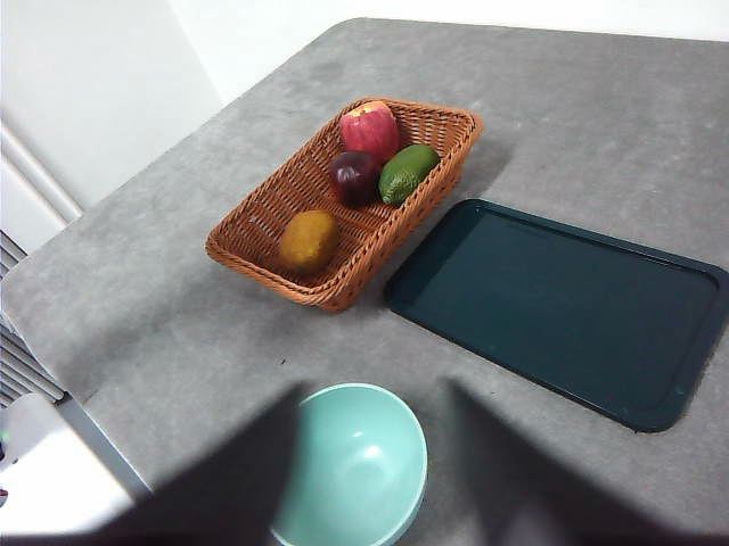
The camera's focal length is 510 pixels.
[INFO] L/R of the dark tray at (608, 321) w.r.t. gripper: right
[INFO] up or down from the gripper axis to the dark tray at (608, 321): down
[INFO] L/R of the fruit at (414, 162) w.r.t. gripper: right
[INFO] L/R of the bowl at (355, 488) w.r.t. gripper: left
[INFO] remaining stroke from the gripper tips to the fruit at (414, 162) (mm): 441
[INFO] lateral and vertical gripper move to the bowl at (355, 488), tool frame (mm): left: 14, down: 216
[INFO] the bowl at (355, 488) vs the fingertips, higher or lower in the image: lower
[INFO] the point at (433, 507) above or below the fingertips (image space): below
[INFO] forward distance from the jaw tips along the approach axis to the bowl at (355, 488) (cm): 19.4
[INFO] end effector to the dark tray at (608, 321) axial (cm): 27.3
